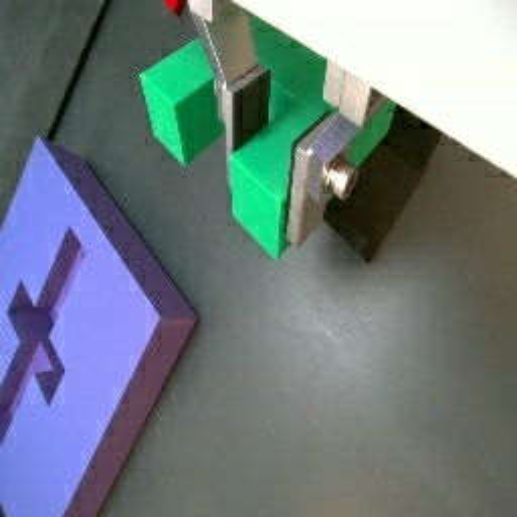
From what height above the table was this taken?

244 mm

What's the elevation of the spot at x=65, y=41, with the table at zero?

23 mm

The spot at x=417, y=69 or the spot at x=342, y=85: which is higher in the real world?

the spot at x=417, y=69

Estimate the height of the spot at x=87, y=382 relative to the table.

54 mm

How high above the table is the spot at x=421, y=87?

173 mm

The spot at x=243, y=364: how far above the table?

0 mm

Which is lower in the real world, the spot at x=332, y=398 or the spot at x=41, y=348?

the spot at x=332, y=398

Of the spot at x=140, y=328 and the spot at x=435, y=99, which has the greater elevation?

the spot at x=435, y=99

